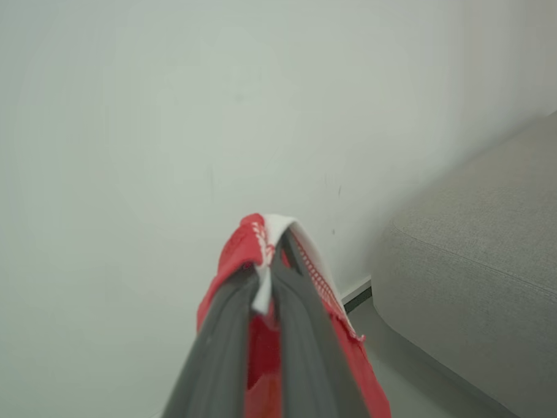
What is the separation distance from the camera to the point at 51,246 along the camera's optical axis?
37.4 centimetres

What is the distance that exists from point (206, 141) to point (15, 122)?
0.785ft

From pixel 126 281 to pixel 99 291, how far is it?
39 mm

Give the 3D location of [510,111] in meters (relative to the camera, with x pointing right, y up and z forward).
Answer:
(0.749, 0.313, 0.977)

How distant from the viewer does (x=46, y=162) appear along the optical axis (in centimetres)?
35.1

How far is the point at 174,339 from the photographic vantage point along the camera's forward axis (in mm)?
511

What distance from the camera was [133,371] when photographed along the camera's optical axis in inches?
18.93

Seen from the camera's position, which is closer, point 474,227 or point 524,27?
point 474,227

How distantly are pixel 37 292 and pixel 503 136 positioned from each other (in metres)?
1.277

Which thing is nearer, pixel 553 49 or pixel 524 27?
pixel 524 27

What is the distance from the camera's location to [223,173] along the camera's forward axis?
0.489 meters

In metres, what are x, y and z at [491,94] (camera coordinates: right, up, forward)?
(0.616, 0.332, 0.877)

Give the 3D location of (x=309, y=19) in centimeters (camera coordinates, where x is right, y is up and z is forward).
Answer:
(5.2, 31.6, 50.2)

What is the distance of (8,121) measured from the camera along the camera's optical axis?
32.1 cm

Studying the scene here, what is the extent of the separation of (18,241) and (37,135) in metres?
0.137

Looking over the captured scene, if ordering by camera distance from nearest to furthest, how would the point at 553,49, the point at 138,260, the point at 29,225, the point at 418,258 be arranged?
the point at 29,225, the point at 138,260, the point at 418,258, the point at 553,49

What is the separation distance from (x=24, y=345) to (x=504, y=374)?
67.4 centimetres

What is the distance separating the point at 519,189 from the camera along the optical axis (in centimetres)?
56.3

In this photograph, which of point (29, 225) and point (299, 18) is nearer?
point (29, 225)

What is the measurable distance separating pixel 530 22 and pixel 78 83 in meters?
1.198

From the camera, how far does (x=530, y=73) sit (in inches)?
38.77

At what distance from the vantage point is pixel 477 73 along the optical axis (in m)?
0.806

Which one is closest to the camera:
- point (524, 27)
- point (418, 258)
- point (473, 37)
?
point (418, 258)
